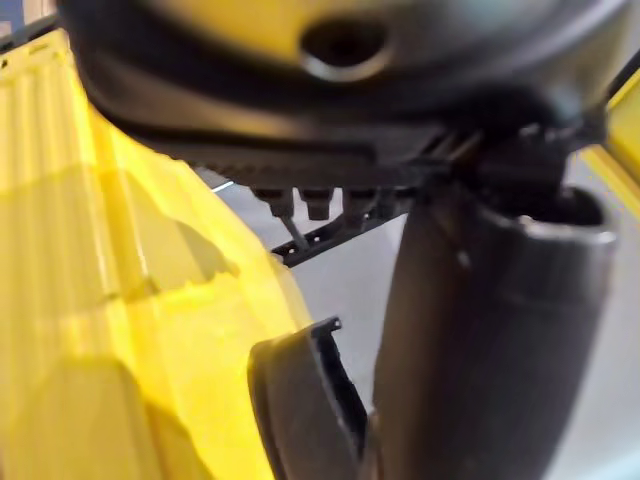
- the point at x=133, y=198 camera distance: 137 mm
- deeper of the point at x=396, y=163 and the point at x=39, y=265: the point at x=39, y=265
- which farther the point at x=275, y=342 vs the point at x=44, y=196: the point at x=275, y=342
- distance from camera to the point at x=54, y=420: 87 mm
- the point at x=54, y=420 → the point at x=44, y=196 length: 82 mm
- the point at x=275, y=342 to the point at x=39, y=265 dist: 127 mm
